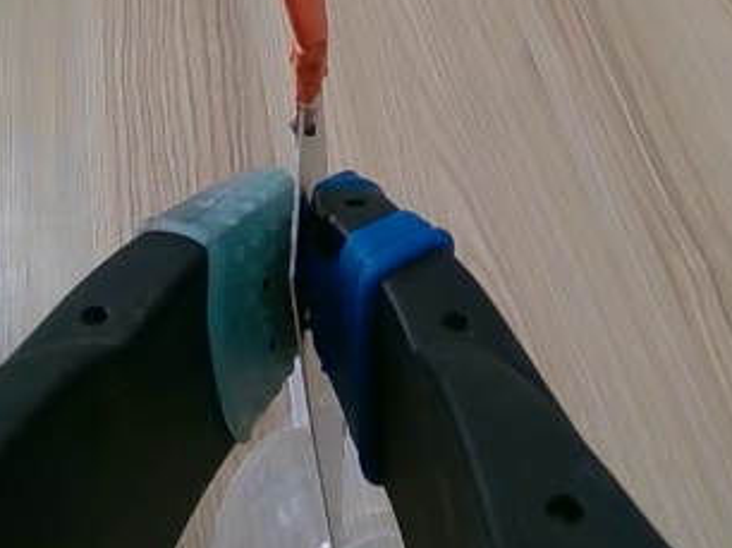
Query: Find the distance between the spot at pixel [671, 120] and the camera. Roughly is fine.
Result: About 46 centimetres
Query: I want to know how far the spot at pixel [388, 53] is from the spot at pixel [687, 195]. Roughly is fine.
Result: About 17 centimetres
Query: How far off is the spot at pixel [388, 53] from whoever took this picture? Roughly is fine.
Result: About 49 centimetres
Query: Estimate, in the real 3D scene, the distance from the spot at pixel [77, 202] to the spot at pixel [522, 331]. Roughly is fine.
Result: About 22 centimetres
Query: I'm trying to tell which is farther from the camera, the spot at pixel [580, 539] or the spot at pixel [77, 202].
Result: The spot at pixel [77, 202]
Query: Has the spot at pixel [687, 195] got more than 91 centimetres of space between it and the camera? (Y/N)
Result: N
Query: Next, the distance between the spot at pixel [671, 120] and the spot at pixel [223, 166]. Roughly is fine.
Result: About 23 centimetres
